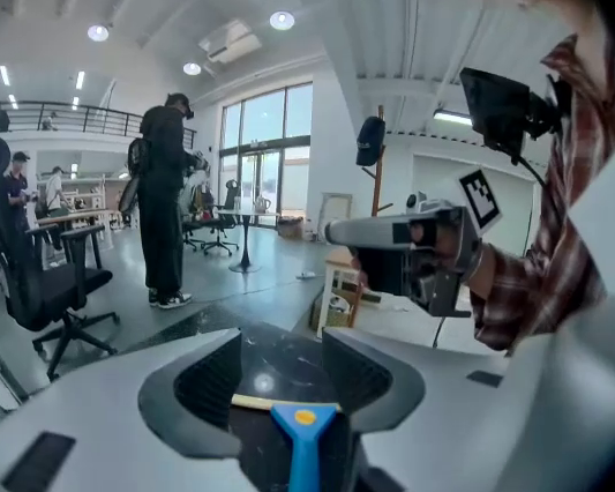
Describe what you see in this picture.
A gripper's two dark jaws are open around a blue-handled tool on a dark surface, with someone in a plaid shirt holding a grey device on the right and other people, chairs and tables in a bright, open room behind.
What is the direct line distance between the point at pixel (260, 403) and the point at (217, 172), in metres? Number only.
6.60
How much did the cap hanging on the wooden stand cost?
Can't tell from the photo.
Which one is less deep in the scene, the point at pixel (260, 403) or the point at (323, 215)?
point at pixel (260, 403)
The point at (192, 303) and the point at (167, 128): which of them is farther from the lens?
point at (192, 303)
